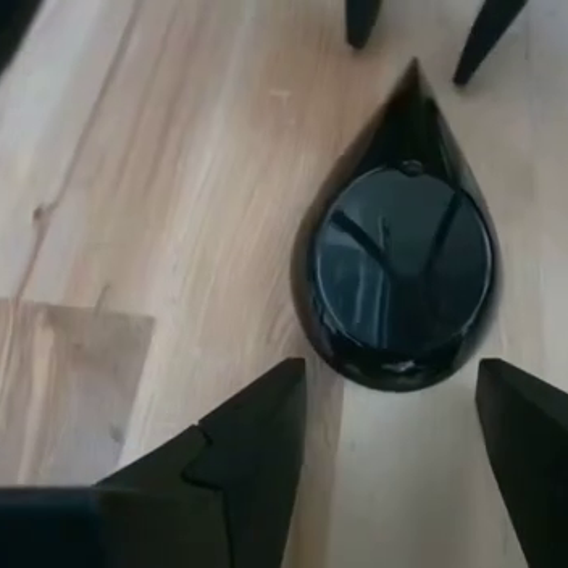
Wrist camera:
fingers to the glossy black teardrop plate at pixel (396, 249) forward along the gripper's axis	0.9 cm.
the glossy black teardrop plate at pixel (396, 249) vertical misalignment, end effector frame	2.7 cm up.
